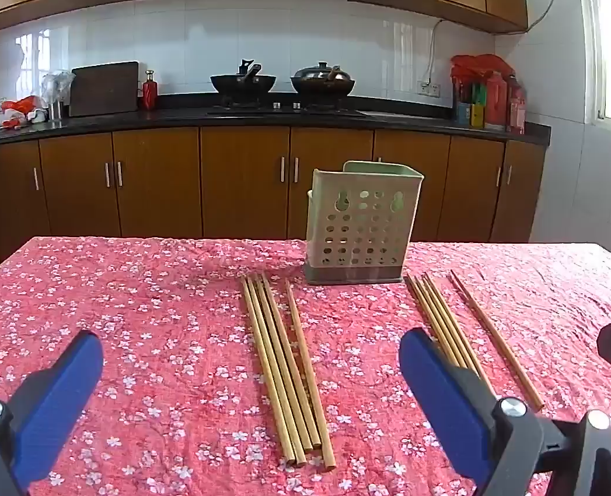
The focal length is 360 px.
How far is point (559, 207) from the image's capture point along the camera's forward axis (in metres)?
1.708

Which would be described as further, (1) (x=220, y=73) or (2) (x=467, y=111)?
(2) (x=467, y=111)

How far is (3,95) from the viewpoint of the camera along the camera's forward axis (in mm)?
1515

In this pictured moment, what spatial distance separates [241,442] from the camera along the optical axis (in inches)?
9.04

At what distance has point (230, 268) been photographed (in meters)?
0.471

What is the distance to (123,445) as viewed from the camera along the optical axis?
20.5cm

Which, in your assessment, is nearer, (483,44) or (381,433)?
(381,433)

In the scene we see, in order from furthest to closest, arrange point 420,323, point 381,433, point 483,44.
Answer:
point 483,44, point 420,323, point 381,433

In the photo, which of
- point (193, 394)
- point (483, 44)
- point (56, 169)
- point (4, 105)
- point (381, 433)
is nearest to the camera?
point (381, 433)

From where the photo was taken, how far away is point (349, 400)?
0.911 feet

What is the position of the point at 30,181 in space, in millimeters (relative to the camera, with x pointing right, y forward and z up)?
(-1268, 1287, 306)

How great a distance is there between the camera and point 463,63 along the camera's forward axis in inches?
75.88

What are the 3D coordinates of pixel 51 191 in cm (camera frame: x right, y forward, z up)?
(-115.3, 133.1, 25.6)

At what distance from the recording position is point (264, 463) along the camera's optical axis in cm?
21.4

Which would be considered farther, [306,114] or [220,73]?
[220,73]

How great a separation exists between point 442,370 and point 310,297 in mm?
338

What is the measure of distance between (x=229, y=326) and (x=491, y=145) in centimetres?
180.5

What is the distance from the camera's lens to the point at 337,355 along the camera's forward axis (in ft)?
1.083

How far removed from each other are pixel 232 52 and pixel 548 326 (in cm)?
196.6

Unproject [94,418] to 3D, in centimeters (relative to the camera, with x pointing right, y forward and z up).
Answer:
(-15.7, 22.0, -13.5)

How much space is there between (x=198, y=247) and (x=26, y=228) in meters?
1.469

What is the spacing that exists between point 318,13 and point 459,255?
182.4 cm

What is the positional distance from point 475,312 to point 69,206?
1.634 metres
